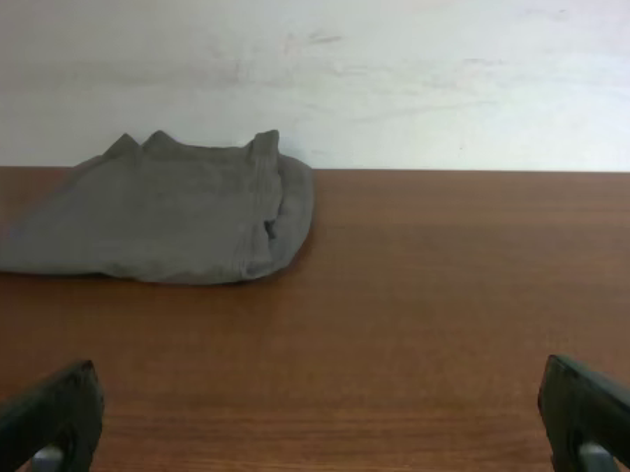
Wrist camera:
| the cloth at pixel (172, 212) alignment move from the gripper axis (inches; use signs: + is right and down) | [-6, 5] |
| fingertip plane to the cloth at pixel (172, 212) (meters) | 0.36 |
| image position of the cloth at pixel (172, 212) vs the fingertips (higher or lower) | higher |
